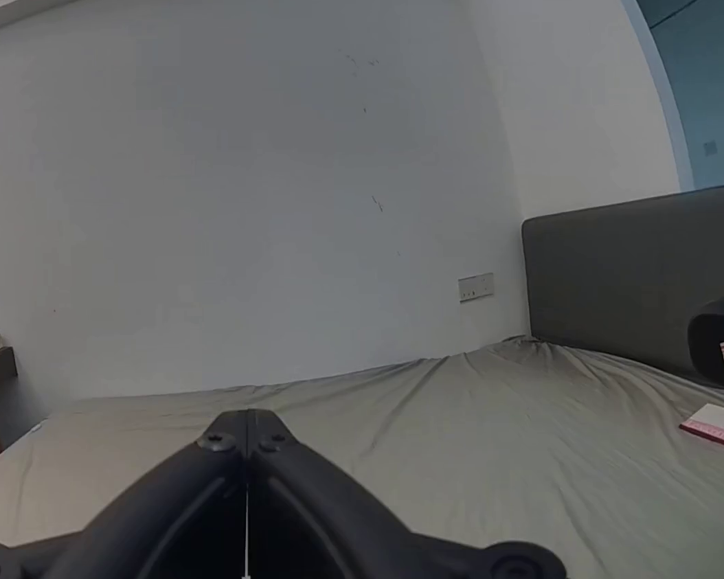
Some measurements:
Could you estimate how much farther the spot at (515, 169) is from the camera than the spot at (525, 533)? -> 1.11 m
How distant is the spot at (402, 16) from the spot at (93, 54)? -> 1.42 m
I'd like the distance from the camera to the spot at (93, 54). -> 1.17 m
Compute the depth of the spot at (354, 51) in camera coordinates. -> 1.46 m
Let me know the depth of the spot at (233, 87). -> 1.34 m
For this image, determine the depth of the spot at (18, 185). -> 1.13 m
